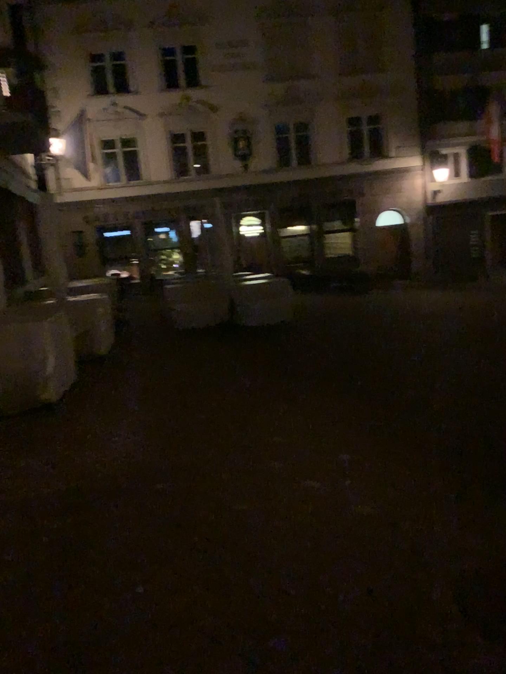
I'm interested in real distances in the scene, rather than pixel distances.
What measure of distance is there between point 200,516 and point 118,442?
4.87 ft

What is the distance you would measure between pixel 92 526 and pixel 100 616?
0.82 meters

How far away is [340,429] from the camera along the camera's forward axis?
4746 mm

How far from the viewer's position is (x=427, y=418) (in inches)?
191

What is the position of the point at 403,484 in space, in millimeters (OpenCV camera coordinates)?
(989, 1012, 3660)

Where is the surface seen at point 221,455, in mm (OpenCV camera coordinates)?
(-230, 952, 4234)

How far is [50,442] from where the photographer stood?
14.9ft

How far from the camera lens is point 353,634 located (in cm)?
227

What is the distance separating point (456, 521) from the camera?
10.4 ft

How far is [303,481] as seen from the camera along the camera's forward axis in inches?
147

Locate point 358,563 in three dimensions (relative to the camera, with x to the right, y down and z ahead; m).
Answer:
(0.53, 1.16, 2.77)

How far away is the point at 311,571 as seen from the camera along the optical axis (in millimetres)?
2713

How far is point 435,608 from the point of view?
7.93 feet

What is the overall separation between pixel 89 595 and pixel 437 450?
8.88 feet

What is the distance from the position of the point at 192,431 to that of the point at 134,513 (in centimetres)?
148

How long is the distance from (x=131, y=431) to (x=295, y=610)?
2671 mm

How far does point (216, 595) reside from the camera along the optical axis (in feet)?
8.36
